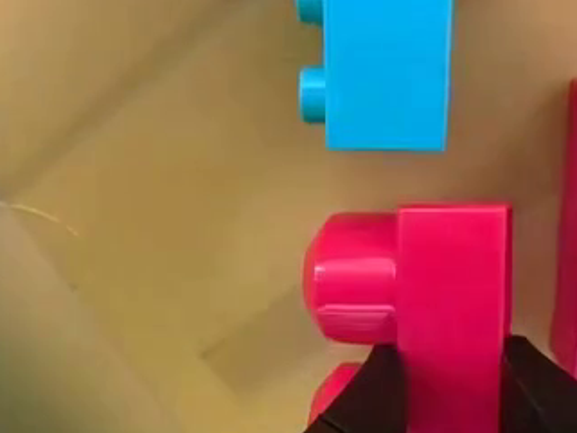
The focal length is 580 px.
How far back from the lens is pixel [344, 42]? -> 8.9 cm.
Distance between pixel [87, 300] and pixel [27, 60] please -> 5.5 cm.
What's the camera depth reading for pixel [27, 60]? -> 13.5 cm.
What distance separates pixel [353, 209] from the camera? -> 13.0 cm.
